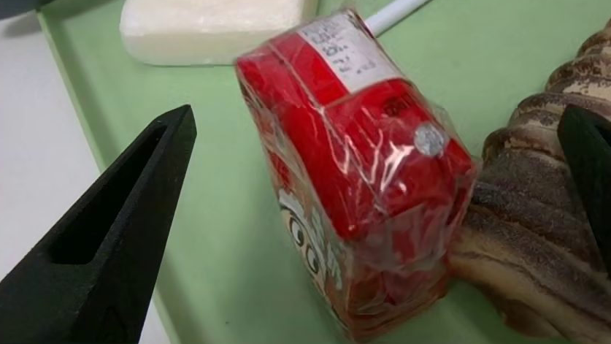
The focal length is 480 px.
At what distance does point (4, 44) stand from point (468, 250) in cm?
25.9

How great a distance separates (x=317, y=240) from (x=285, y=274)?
0.222 ft

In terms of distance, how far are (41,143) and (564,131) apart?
21.2cm

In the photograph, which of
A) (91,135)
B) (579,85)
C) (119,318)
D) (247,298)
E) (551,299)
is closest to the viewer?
(119,318)

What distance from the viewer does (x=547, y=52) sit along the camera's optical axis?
195mm

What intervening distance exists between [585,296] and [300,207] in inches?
2.84

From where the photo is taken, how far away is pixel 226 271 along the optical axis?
6.83 inches

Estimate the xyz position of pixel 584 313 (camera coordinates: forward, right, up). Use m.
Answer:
(0.113, 0.068, -0.035)

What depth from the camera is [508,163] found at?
5.29 inches

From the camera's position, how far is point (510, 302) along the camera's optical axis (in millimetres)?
126

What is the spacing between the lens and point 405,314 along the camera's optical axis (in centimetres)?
13.4

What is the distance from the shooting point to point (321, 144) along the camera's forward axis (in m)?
0.082

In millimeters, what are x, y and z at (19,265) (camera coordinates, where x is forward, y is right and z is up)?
(80, -46, -15)

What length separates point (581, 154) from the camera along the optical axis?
10.9 cm

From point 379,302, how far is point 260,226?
3.02 inches

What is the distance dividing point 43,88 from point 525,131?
22.2 centimetres

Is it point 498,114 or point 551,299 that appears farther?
point 498,114

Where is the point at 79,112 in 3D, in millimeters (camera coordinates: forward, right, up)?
(209, -97, 26)

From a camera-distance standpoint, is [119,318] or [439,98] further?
[439,98]

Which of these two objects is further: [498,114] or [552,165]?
[498,114]

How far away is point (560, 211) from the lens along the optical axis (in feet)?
0.386

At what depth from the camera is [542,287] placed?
0.384ft

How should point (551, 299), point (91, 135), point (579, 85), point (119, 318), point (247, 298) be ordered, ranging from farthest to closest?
point (91, 135) → point (247, 298) → point (579, 85) → point (551, 299) → point (119, 318)
